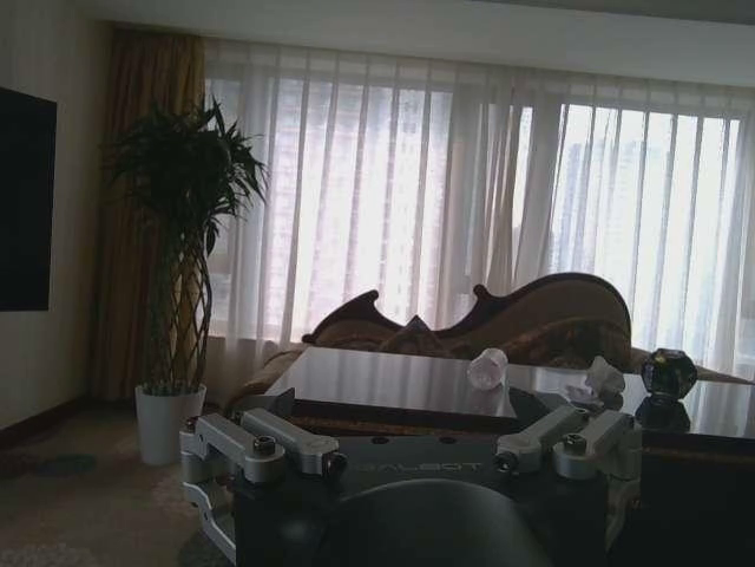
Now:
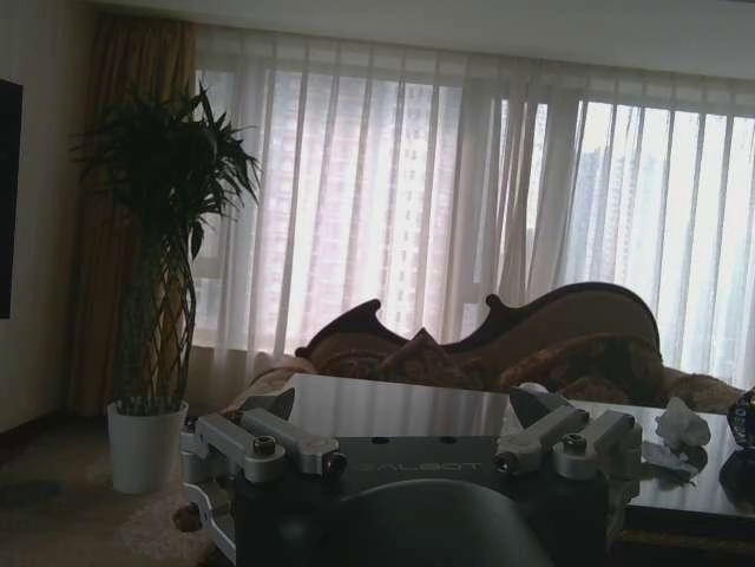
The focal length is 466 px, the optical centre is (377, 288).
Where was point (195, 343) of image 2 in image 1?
[210, 332]
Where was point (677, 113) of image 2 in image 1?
[652, 115]
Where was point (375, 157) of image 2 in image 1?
[372, 159]
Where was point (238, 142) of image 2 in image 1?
[248, 149]
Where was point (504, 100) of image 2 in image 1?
[491, 105]
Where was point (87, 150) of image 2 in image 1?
[107, 156]
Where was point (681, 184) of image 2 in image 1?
[655, 181]
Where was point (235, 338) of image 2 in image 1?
[245, 328]
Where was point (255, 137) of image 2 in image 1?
[262, 144]
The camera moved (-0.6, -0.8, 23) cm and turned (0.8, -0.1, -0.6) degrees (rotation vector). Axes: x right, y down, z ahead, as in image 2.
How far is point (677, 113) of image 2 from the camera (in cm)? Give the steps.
In image 1: (652, 115)
Lens distortion: small
With the camera's turn undone = (652, 115) rotated by (-0.8, 0.1, 0.6) degrees = (653, 125)
Parallax in x = 653 − 677 = -24 px
Pixels from centre = 653 − 377 = 276 px
Depth = (focal length × move right − pixels from centre × move ahead) / parallax = (466 × (-0.6) − 276 × 23) / (-24) = (-279.6 − 6348) / (-24) = -6627.6 / (-24) = 276.2 cm
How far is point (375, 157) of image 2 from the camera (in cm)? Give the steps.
In image 1: (372, 159)
Lens distortion: small
With the camera's turn undone = (372, 159) rotated by (-0.8, 0.1, 0.6) degrees = (374, 166)
Parallax in y = 166 − 157 = 9 px, too small to triangulate
Depth ≈ 272.2 cm
